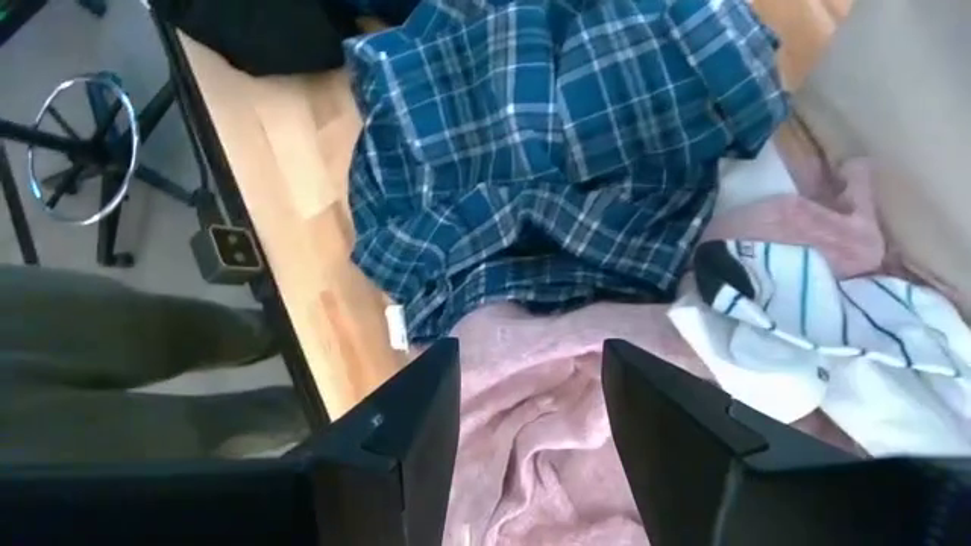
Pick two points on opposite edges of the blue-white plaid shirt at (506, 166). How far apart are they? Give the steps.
Real span ≈ 28.0 cm
Edges: (351, 172), (716, 159)
Apparent span = √((716 - 351)² + (172 - 159)²) = 365 px
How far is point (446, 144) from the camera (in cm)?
38.5
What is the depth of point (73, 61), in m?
1.843
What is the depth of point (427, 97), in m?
0.373
